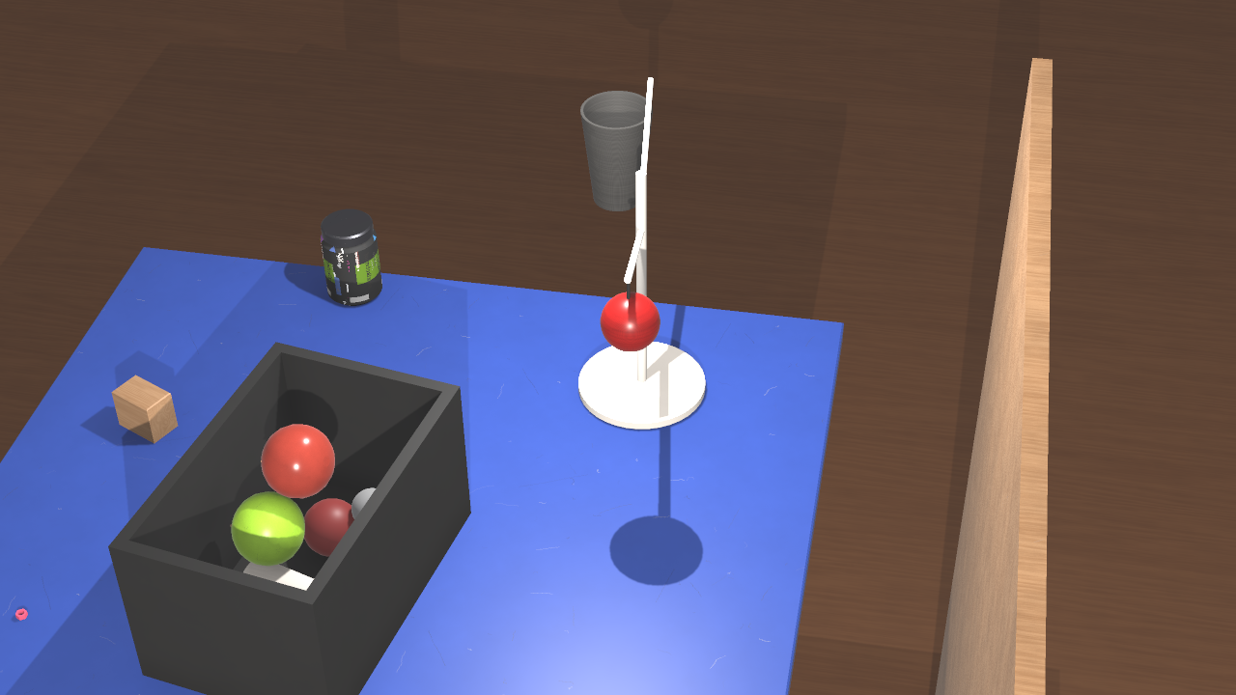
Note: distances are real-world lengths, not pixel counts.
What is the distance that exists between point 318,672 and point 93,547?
36.3cm

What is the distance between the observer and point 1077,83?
4246mm

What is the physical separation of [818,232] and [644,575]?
2111 millimetres

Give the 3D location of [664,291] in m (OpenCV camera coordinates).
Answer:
(0.094, -0.112, 3.645)

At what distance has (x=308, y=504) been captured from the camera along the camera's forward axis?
1.856 m

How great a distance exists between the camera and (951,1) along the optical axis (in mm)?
4558

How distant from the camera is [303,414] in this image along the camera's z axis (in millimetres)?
1828

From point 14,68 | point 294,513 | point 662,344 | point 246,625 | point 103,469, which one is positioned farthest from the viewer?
point 14,68

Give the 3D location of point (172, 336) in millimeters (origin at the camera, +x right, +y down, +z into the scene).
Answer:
(-510, -13, 2076)

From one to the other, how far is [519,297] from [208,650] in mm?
651

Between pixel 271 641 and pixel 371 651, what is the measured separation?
4.79 inches

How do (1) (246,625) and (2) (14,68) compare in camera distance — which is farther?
(2) (14,68)

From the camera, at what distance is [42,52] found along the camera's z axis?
14.472 ft

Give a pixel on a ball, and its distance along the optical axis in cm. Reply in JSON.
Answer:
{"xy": [630, 321], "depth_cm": 168.4}

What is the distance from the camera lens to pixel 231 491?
1747 mm

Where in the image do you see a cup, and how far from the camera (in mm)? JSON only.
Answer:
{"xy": [614, 146], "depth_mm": 1905}

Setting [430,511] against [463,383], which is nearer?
[430,511]

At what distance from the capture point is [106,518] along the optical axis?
184.7 cm

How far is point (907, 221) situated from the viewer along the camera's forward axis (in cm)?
382.4
